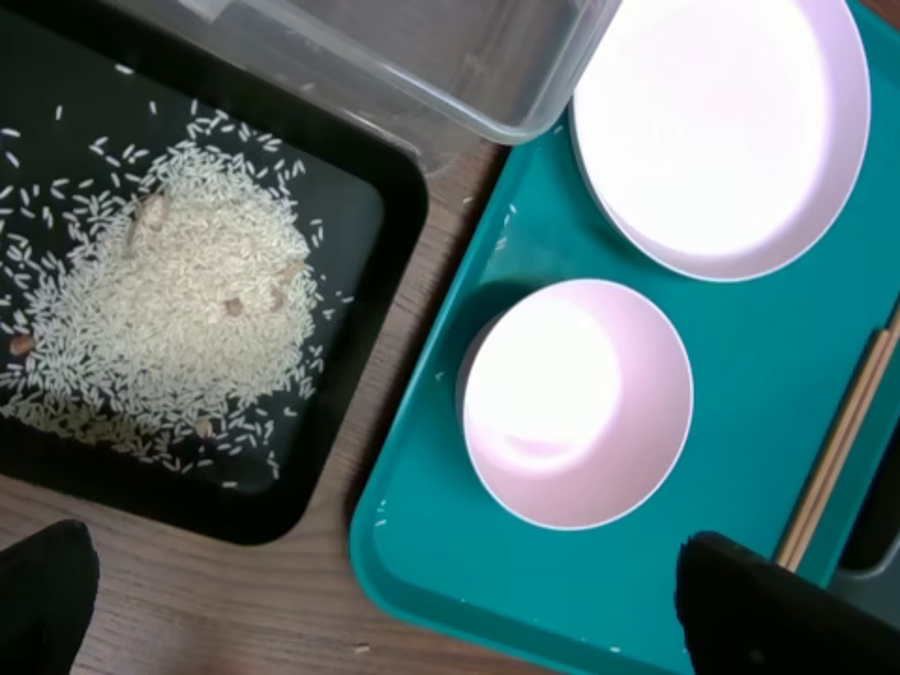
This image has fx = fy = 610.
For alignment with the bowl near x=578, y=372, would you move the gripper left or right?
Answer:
right
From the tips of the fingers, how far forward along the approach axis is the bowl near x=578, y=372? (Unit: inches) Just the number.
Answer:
8.4
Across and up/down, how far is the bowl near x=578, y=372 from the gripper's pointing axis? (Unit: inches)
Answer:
right by 4.0 and down by 3.4
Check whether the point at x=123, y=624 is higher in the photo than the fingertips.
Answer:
no
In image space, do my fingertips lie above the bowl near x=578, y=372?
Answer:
no
